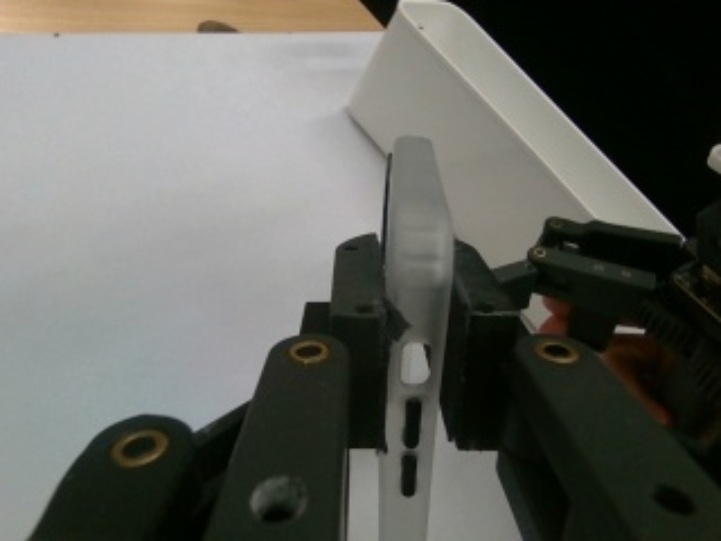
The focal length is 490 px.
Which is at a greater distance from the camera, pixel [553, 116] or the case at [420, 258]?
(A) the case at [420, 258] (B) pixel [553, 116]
(B)
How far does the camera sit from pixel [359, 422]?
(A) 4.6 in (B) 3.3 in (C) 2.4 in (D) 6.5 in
(B)
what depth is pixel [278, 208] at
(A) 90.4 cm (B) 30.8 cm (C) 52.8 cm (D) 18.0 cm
(B)
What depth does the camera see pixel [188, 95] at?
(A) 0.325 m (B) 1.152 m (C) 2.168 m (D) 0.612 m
(A)
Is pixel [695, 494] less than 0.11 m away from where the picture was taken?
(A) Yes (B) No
(A)
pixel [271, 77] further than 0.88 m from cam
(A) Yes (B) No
(B)
